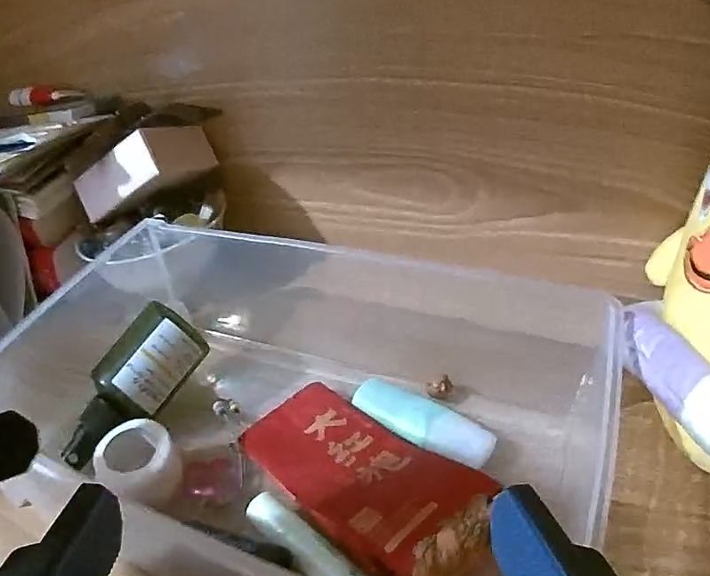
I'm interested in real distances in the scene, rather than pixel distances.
**How far does the spot at (x=514, y=330) sit from the spot at (x=656, y=386)?**
8 cm.

**camera to the spot at (x=514, y=330) distance pls**
25 cm.

**Estimate depth: the spot at (x=399, y=329).**
27 cm.

**ok so the spot at (x=151, y=494) and the spot at (x=97, y=219), which one is further away from the camera in this shot**
The spot at (x=97, y=219).

**how much farther is the spot at (x=133, y=299) compared to the spot at (x=656, y=386)**
11 cm.

**What's the depth to the spot at (x=653, y=455)?**
23 cm.

